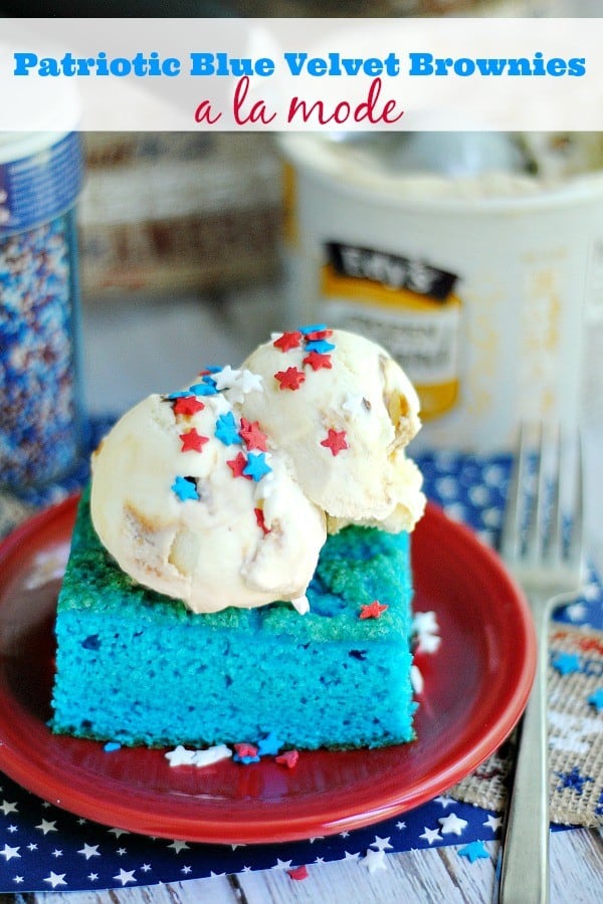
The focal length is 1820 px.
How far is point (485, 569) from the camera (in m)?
0.420
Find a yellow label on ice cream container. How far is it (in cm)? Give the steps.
Location: (399, 314)
Opposite edges: (333, 242), (457, 395)
Span in pixels = √((457 − 333)² + (395 − 242)²) = 197 px
Actual span ≈ 5.4 cm
Distance from the camera = focal length × actual span / span in pixels = 1820 × 5.4 / 197 = 49.9 cm
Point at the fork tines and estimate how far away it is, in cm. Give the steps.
Location: (544, 496)
Opposite edges: (537, 560), (552, 425)
Span in pixels = √((552 − 537)² + (560 − 425)²) = 136 px
Actual span ≈ 3.5 cm
Distance from the camera = focal length × actual span / span in pixels = 1820 × 3.5 / 136 = 46.8 cm
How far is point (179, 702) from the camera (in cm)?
37.8
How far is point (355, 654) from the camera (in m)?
0.374
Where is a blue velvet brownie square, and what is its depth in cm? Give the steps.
Location: (238, 655)
Opposite edges: (57, 661), (410, 652)
Span in pixels = √((410 − 57)² + (661 − 652)²) = 353 px
Actual span ≈ 7.3 cm
Distance from the camera = focal length × actual span / span in pixels = 1820 × 7.3 / 353 = 37.6 cm
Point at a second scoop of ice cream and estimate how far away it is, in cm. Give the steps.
Location: (204, 506)
Opposite edges: (112, 430), (305, 589)
Span in pixels = √((305 − 112)² + (589 − 430)²) = 250 px
Actual span ≈ 5.0 cm
Distance from the camera = focal length × actual span / span in pixels = 1820 × 5.0 / 250 = 36.4 cm
